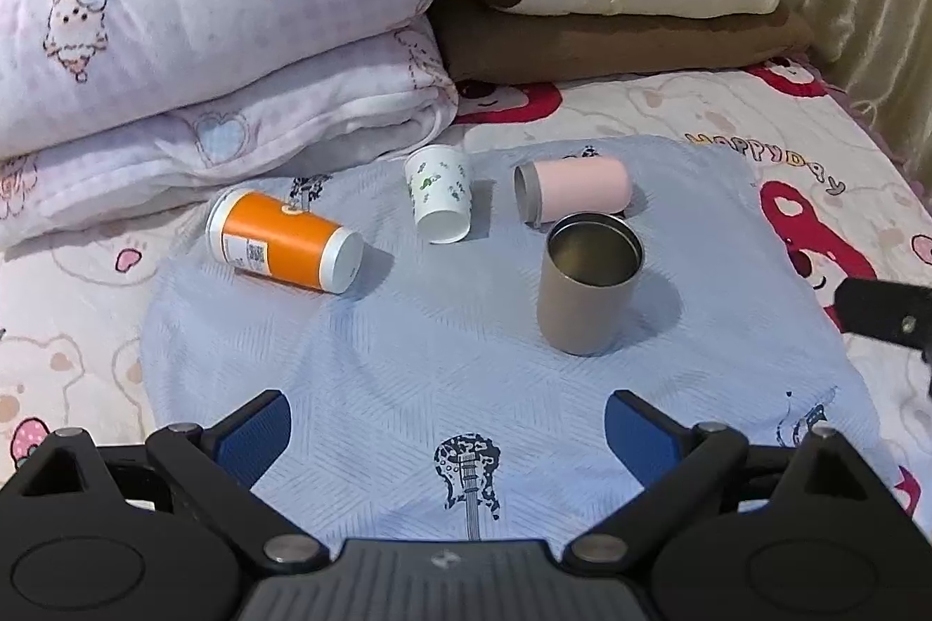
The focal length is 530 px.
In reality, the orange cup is 7 cm wide.
